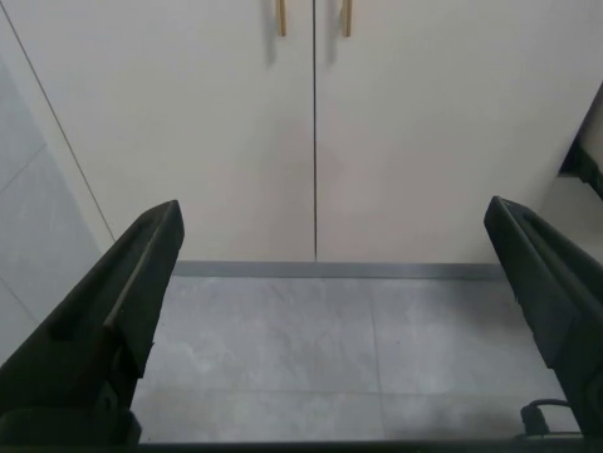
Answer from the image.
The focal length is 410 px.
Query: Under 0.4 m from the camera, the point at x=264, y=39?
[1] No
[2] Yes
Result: 1
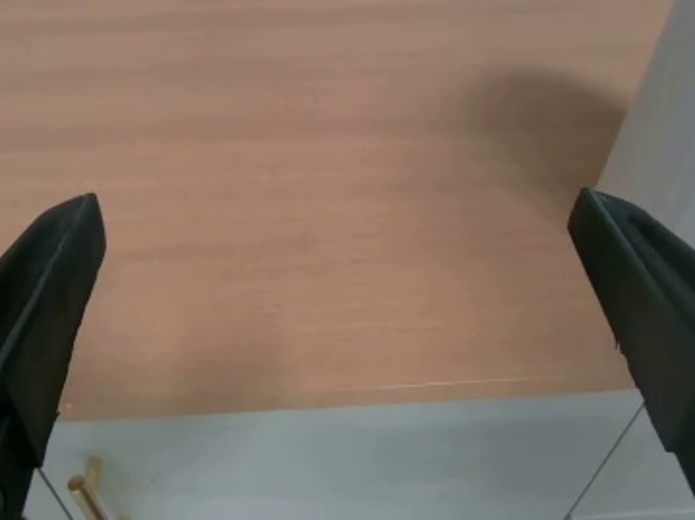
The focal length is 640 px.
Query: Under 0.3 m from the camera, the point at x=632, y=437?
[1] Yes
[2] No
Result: 2
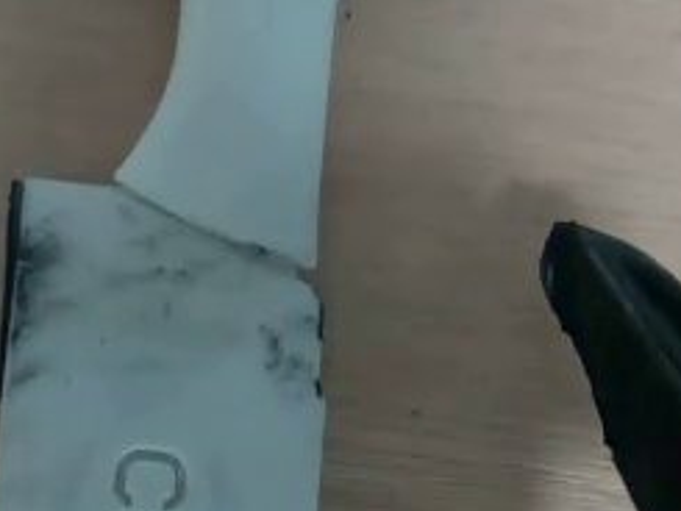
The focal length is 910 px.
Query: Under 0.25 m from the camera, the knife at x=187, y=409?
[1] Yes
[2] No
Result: 1
